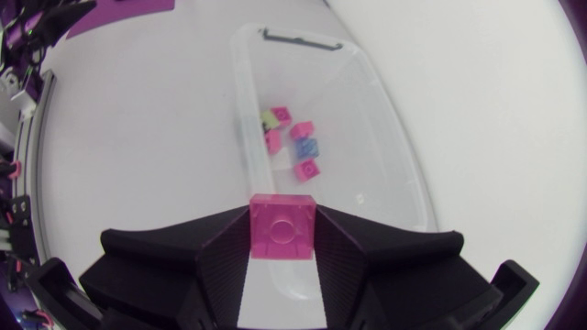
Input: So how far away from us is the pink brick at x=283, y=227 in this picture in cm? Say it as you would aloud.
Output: nine centimetres
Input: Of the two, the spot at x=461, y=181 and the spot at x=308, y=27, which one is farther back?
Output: the spot at x=308, y=27
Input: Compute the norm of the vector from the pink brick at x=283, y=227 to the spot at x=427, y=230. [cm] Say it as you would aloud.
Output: fifty-five centimetres
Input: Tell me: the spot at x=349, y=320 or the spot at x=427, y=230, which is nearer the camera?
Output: the spot at x=349, y=320
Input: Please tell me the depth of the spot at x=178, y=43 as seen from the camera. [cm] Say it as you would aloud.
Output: thirty-six centimetres
